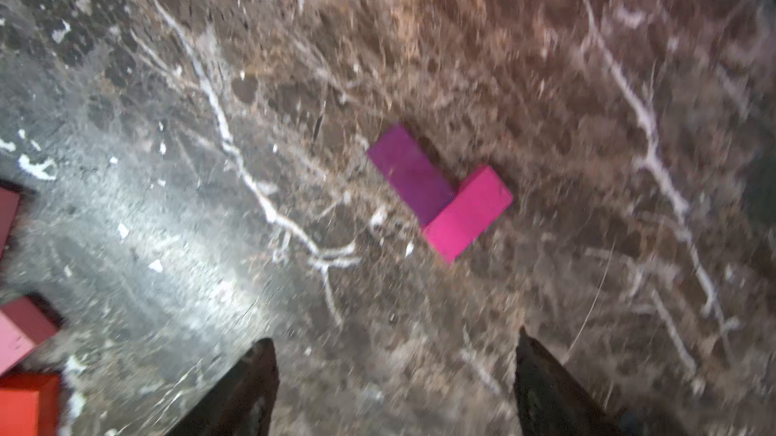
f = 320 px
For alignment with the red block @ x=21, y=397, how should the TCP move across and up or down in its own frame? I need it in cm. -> left 22.2, then down 10.7
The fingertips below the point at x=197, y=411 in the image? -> no
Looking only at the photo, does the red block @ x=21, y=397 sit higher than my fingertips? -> no
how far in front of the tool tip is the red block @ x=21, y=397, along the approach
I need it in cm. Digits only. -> 4.7
